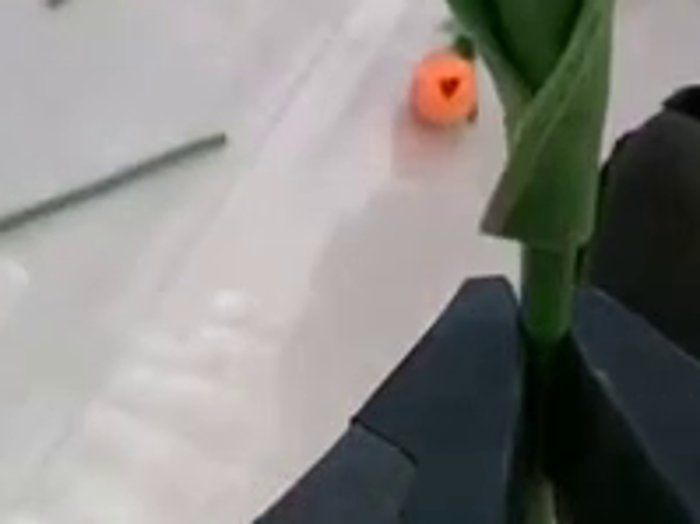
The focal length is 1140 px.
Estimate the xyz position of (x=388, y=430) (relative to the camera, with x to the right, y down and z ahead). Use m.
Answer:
(0.003, 0.011, 0.077)

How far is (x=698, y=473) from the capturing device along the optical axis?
6.9 cm

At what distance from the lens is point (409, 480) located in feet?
0.23

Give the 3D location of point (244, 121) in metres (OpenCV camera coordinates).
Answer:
(-0.051, -0.070, 0.563)

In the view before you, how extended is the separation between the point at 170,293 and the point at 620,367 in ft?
1.39

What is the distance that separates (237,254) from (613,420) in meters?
0.45

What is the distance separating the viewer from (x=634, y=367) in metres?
0.09

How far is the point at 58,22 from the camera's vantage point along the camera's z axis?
565 mm

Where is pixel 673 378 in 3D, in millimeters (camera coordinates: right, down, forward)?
(24, 8, 84)

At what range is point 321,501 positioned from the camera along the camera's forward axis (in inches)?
2.66

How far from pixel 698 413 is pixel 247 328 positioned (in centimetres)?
42.6

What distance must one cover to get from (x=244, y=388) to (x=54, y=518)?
90mm

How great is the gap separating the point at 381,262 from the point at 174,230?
0.316 ft

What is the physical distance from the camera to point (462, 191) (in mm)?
575

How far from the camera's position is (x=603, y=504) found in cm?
8.2

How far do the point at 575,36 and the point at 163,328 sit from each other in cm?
41.7

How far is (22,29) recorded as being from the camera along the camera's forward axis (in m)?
0.56

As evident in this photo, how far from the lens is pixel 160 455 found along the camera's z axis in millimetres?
455
